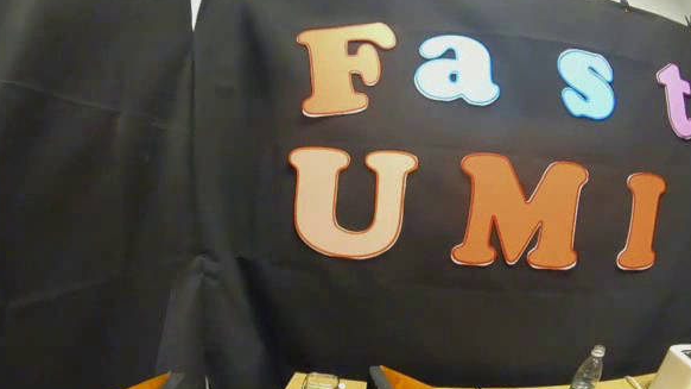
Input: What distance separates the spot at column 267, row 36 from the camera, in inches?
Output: 39 in
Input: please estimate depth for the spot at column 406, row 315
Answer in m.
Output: 0.91 m
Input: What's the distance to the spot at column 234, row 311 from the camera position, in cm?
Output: 99 cm
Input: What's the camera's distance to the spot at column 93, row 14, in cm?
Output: 53 cm
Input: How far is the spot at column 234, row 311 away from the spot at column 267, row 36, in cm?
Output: 89 cm
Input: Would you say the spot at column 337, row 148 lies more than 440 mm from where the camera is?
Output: yep
